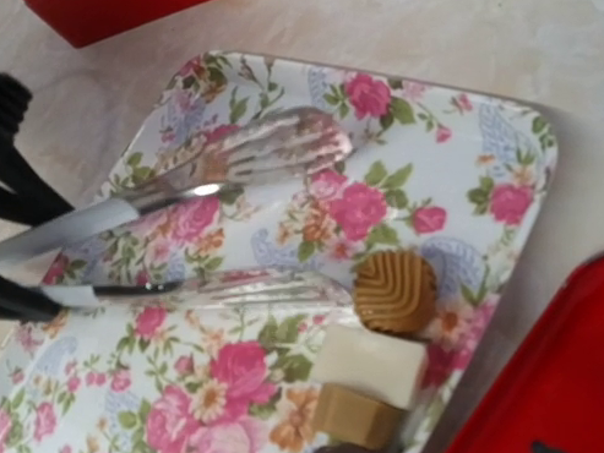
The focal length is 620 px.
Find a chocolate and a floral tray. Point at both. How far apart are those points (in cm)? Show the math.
Chocolate: at (395, 290), depth ≈ 20.7 cm
Floral tray: at (447, 174), depth ≈ 23.3 cm
Gap across the image ≈ 4.8 cm
Depth gap = 23.3 - 20.7 = 2.6 cm
Total distance = sqrt(gap across the image^2 + depth gap^2) = sqrt(4.8^2 + 2.6^2) = 5.5 cm
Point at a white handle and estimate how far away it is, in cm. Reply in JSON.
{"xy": [76, 225], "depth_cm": 29.5}
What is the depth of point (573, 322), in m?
0.18
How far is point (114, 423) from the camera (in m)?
0.26
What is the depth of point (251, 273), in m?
0.26
